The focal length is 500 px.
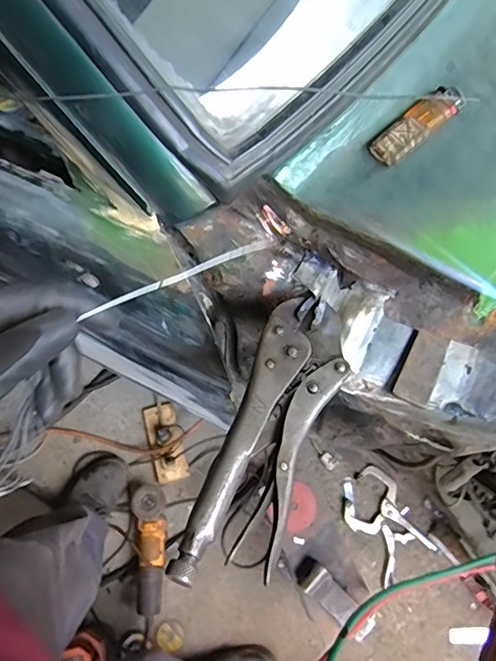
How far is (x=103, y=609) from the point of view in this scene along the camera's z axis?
1.207 m

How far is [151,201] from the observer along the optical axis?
0.354 metres

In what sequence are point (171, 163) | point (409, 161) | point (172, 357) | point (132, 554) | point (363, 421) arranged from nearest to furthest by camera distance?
point (171, 163)
point (409, 161)
point (172, 357)
point (363, 421)
point (132, 554)

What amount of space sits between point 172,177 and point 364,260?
0.153 metres

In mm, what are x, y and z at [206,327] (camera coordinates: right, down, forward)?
(-32, -3, 386)

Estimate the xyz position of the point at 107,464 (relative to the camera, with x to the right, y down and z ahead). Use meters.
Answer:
(-0.354, 0.340, 1.272)

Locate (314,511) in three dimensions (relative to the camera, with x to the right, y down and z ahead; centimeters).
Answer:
(14.0, 38.1, 105.7)

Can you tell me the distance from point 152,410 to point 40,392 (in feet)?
3.462

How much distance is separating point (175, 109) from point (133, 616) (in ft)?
4.156

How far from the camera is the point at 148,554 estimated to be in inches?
46.83

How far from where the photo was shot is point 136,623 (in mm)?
1235

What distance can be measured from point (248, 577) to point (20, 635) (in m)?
0.825

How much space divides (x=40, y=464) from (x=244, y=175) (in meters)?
1.174

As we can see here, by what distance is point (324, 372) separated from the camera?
341 millimetres

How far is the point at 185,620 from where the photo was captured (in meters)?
1.198

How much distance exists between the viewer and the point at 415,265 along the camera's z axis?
14.49 inches

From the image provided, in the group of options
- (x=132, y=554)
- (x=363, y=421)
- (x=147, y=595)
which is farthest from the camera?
(x=132, y=554)

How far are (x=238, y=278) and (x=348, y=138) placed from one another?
0.129 metres

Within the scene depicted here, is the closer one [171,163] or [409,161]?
[171,163]

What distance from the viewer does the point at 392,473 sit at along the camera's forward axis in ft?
4.342

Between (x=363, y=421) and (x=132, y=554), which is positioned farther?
(x=132, y=554)

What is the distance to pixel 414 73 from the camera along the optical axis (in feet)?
1.235

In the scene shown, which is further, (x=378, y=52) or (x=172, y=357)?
(x=172, y=357)
